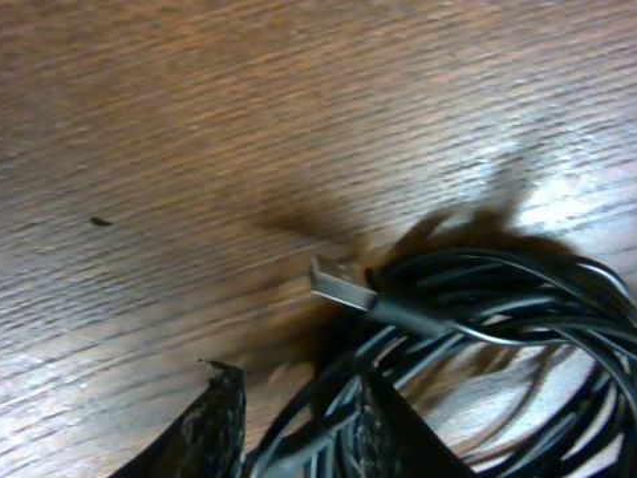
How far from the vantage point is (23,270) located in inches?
3.69

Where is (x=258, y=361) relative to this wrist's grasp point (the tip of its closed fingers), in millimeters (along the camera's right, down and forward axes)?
(-14, 0, 22)

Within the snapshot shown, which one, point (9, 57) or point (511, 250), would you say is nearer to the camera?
point (9, 57)

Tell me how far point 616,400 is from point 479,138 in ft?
0.316

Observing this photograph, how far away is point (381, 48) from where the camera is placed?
3.46 inches

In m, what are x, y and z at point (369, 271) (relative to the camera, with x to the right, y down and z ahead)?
(0.013, 0.008, 0.109)

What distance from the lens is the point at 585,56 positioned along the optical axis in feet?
0.318

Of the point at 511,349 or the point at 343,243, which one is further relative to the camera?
the point at 511,349

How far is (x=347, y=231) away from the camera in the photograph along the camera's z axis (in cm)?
10.5

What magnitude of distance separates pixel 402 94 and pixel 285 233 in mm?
40

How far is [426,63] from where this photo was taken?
0.298 feet

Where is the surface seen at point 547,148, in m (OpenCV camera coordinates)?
(0.056, -0.022, 0.105)

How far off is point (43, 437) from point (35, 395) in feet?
0.051

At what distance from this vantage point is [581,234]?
0.119 m

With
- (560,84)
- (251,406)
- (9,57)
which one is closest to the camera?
(9,57)

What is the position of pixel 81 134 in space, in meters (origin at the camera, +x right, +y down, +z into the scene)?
(-0.047, -0.021, 0.084)

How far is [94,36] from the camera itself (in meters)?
0.077

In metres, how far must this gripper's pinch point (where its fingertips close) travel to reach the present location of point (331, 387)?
0.015

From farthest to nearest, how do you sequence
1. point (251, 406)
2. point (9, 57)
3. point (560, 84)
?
point (251, 406) → point (560, 84) → point (9, 57)

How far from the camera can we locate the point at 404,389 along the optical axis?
0.429ft

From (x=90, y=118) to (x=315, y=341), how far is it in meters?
0.076

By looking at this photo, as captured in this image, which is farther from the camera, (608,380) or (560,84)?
(608,380)

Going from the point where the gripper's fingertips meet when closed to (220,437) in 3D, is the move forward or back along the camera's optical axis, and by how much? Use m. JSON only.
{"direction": "back", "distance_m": 0.028}

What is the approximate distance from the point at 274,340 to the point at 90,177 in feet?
0.196

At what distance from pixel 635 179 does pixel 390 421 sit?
9.6 centimetres

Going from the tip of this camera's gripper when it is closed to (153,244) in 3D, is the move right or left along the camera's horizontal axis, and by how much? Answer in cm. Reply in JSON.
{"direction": "left", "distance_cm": 3.5}

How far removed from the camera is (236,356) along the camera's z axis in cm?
11.5
